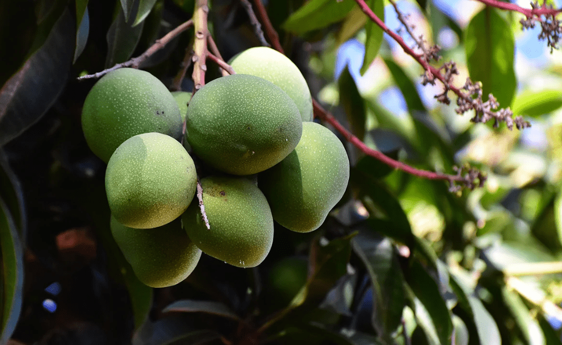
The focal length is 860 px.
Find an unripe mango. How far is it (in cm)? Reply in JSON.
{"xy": [242, 123], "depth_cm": 62.6}
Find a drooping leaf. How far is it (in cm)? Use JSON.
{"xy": [382, 281], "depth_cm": 87.5}
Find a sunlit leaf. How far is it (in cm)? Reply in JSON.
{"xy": [491, 55], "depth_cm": 97.4}
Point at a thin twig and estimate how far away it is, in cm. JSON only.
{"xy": [144, 55], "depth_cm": 68.3}
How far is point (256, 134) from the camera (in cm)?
62.3
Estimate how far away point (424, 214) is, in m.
1.263
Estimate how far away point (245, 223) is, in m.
0.626
